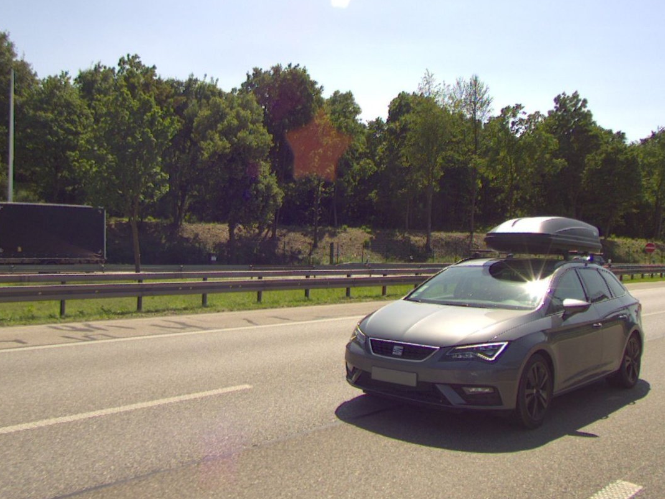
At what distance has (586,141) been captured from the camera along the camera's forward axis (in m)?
82.6

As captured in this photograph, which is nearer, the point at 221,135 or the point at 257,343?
the point at 257,343

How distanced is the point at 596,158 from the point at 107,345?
7651cm

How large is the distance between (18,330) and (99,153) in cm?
1209

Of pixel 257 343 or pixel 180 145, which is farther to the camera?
pixel 180 145

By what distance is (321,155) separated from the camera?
55.7 metres

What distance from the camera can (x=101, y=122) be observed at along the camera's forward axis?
22.5 meters

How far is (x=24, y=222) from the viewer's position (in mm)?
31013

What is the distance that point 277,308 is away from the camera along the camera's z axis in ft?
52.6

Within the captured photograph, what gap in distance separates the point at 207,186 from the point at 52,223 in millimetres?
16525

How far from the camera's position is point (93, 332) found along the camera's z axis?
10.4 m

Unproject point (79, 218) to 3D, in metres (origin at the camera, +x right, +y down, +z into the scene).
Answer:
(-14.17, -1.72, 32.98)

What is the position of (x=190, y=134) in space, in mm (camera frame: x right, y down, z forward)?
(-12358, -9671, 52654)

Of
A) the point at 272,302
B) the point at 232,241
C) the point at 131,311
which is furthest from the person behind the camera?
the point at 232,241

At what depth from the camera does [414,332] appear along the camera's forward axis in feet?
19.7

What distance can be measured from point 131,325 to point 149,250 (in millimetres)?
38208

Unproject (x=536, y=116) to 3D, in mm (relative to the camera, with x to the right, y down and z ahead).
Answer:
(20072, -12850, 66855)

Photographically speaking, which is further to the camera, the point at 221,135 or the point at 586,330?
the point at 221,135

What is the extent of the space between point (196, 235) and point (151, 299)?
3741 centimetres

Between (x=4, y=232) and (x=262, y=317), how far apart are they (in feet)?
75.0

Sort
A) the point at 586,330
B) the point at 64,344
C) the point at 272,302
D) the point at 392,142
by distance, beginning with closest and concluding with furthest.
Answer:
the point at 586,330, the point at 64,344, the point at 272,302, the point at 392,142

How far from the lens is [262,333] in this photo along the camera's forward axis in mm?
10907

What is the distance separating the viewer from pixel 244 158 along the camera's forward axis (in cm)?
4445
